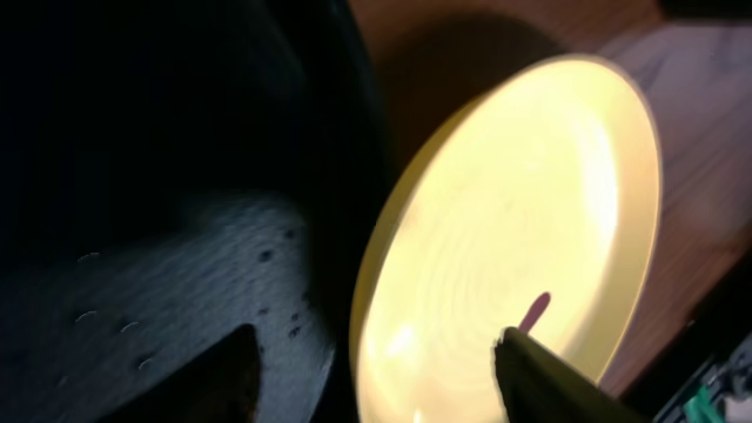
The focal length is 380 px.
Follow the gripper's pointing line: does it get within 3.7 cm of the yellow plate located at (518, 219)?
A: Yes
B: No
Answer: B
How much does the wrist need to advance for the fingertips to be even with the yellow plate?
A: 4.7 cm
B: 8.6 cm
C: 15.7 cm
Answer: B
